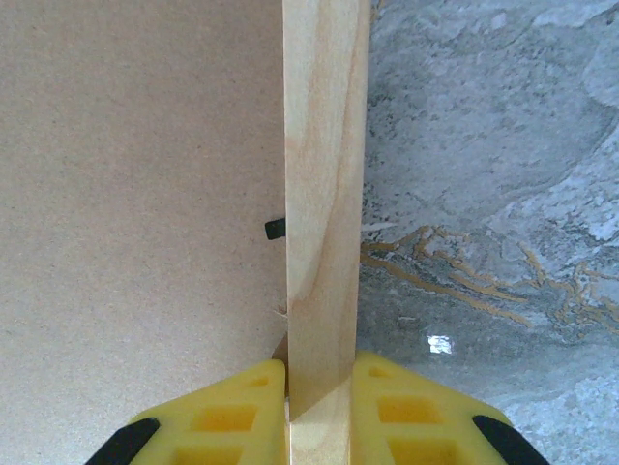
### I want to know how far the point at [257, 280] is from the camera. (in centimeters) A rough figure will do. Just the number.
10

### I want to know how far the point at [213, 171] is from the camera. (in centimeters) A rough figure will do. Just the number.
9

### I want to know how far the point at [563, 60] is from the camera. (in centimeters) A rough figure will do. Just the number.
8

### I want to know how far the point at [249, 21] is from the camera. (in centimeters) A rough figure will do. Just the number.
8

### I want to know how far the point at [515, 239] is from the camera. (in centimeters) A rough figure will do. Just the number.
9

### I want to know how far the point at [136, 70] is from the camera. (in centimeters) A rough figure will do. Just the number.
9

